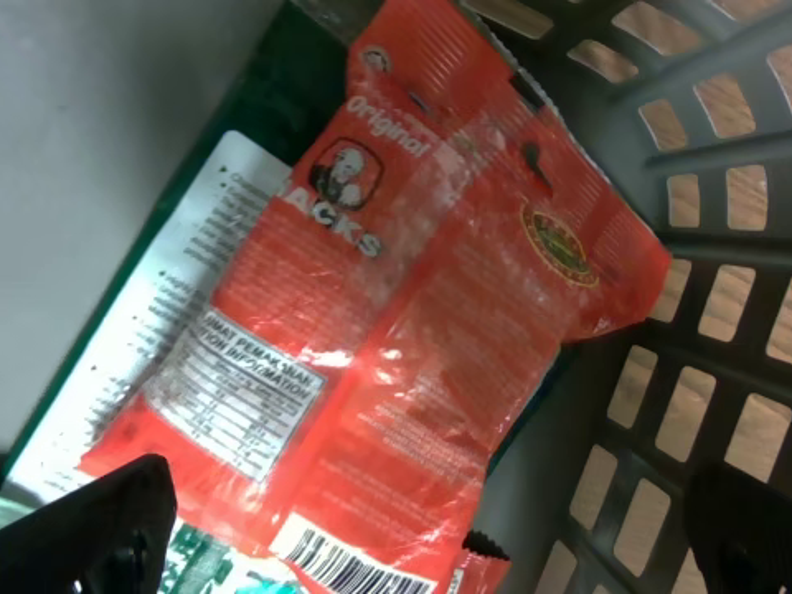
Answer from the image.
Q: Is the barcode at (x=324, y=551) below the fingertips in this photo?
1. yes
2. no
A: 1
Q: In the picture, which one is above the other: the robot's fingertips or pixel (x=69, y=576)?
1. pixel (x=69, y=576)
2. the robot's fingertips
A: 2
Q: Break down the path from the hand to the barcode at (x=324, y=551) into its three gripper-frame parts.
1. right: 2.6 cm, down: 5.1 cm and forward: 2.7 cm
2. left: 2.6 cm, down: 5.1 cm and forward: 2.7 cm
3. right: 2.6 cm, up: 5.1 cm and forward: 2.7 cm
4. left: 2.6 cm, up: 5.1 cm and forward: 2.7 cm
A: 2
